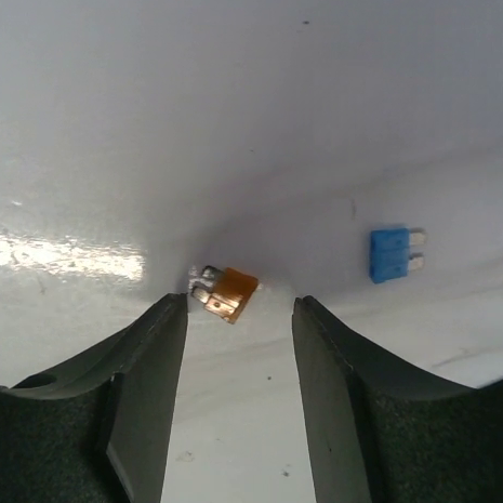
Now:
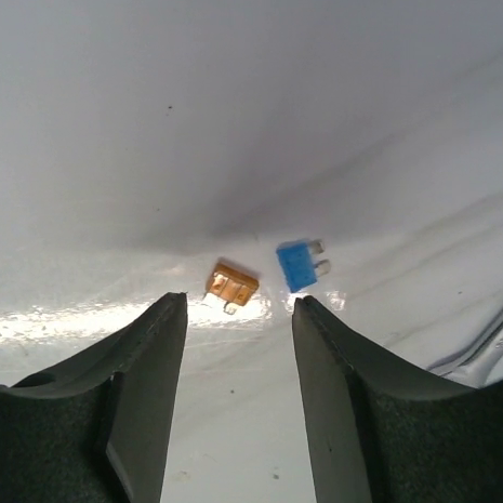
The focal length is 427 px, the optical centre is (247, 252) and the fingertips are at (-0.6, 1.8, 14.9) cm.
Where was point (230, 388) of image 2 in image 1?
[267, 374]
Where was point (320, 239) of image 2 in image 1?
[422, 229]
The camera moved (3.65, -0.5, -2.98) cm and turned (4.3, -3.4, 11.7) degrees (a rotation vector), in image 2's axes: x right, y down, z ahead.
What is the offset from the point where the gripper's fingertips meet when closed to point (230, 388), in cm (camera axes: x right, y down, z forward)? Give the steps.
In image 1: (267, 374)
Lens distortion: small
With the camera's turn undone = (267, 374) rotated by (-4.3, 3.4, -11.7) degrees = (322, 401)
Parallax in x = 322 - 230 = 92 px
Pixels from centre = 322 - 247 = 75 px
Depth = (focal length * move right - pixels from centre * move ahead) / parallax = (427 * 3.65 - 75 * (-2.98)) / 92 = (1558.55 - (-223.5)) / 92 = 1782.05 / 92 = 19.4 cm
Right of the camera = (x - centre x) * depth / focal length = (230 - 247) * 19.4 / 427 = -0.8 cm
Down from the camera = (y - centre y) * depth / focal length = (388 - 252) * 19.4 / 427 = 6.2 cm
From the fingertips = (right, down, depth) - fingertips = (-0.8, 6.2, 19.4) - (-0.6, 1.8, 14.9) = (-0.2, 4.4, 4.5) cm
Between the fingers? no
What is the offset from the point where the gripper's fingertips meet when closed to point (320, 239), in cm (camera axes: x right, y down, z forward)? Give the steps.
In image 1: (422, 229)
Lens distortion: small
With the camera's turn undone = (422, 229) rotated by (-4.3, 3.4, -11.7) degrees = (446, 222)
Parallax in x = 446 - 320 = 126 px
Pixels from centre = 446 - 247 = 199 px
Depth = (focal length * move right - pixels from centre * move ahead) / parallax = (427 * 3.65 - 199 * (-2.98)) / 126 = (1558.55 - (-593.02)) / 126 = 2151.57 / 126 = 17.1 cm
Right of the camera = (x - centre x) * depth / focal length = (320 - 247) * 17.1 / 427 = 2.9 cm
Down from the camera = (y - centre y) * depth / focal length = (239 - 252) * 17.1 / 427 = -0.5 cm
From the fingertips = (right, down, depth) - fingertips = (2.9, -0.5, 17.1) - (-0.6, 1.8, 14.9) = (3.5, -2.3, 2.2) cm
Between the fingers? no
